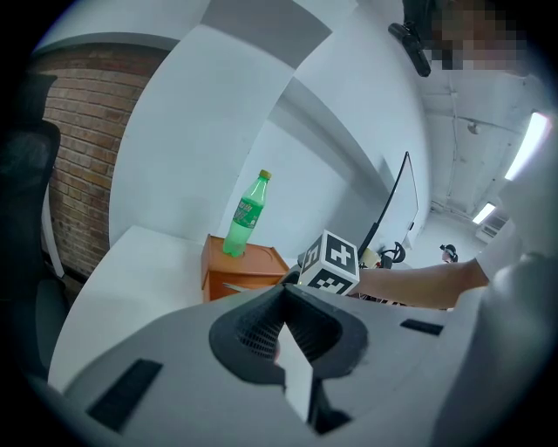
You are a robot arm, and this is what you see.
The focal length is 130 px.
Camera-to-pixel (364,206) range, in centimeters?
108.3 centimetres
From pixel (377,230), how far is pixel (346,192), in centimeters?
34.6 centimetres
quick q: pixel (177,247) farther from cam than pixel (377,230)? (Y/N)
N
